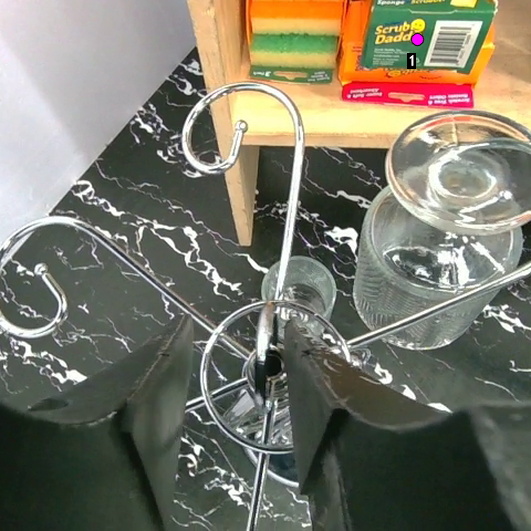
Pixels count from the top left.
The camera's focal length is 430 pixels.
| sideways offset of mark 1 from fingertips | right 11.1 cm |
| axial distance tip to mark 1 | 20.3 cm |
